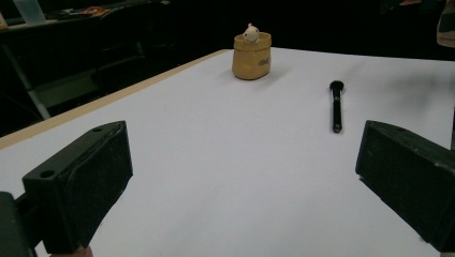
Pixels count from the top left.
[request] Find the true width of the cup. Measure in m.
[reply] 0.071 m
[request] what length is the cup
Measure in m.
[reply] 0.101 m
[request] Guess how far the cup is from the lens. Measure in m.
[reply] 0.452 m
